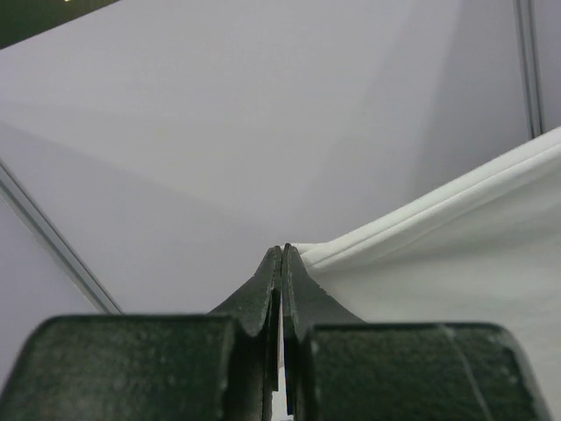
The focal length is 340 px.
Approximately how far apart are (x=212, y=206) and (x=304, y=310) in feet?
2.353

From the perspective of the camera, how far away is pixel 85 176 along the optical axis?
0.686 metres

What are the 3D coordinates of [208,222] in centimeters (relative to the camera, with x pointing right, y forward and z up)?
(-17.7, 78.6, -2.4)

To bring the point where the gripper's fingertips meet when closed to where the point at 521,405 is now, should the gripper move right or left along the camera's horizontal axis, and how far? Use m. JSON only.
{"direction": "right", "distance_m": 0.022}

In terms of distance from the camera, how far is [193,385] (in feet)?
0.101

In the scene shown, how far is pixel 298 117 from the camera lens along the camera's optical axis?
77.6 centimetres

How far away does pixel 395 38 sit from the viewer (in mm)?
787

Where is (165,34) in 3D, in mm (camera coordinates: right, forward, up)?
(-231, 655, 340)

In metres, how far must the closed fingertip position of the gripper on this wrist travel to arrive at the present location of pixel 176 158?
0.635

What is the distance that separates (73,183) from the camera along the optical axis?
683 mm

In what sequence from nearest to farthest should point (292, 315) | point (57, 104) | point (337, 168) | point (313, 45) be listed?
point (292, 315)
point (57, 104)
point (313, 45)
point (337, 168)

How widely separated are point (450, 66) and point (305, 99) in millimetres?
389

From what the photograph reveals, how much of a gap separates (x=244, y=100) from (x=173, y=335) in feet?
2.443

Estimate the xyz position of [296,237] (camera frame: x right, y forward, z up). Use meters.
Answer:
(0.028, 0.862, -0.064)

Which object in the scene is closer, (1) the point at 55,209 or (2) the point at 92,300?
(1) the point at 55,209

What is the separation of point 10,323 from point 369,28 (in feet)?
3.303

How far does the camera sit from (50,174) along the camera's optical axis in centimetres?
66.6

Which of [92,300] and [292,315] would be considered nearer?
[292,315]

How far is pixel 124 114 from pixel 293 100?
349 mm

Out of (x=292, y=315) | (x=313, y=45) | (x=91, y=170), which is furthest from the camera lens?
(x=313, y=45)

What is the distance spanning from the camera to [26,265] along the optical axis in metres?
0.697

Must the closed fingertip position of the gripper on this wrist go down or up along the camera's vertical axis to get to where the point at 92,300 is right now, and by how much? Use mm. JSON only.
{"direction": "down", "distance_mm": 176}

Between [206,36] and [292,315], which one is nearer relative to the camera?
[292,315]

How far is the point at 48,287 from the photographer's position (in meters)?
0.722

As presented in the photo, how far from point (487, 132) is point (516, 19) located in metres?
0.277

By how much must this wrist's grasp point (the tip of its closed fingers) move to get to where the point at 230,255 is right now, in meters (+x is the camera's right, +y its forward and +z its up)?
(-0.131, 0.676, -0.087)

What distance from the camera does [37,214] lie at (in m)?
0.681
